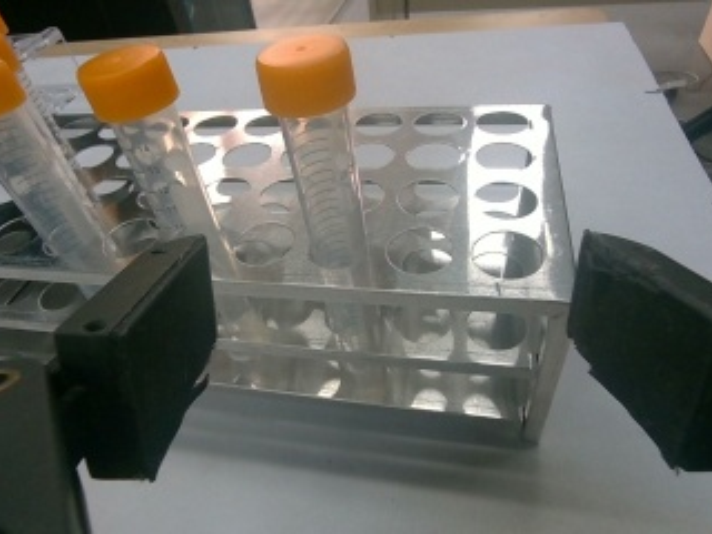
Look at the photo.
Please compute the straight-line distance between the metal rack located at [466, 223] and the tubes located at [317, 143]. Roughly 52 mm
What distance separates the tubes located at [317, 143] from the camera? Roughly 115 mm
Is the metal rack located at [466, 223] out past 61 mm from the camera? Yep
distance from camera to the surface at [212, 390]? Roughly 200 mm
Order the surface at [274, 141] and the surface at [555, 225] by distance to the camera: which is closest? The surface at [555, 225]
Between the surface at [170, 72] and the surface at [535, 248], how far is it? Roughly 105 mm
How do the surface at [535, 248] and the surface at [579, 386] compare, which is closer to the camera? The surface at [535, 248]
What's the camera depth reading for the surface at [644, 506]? Roughly 149 mm
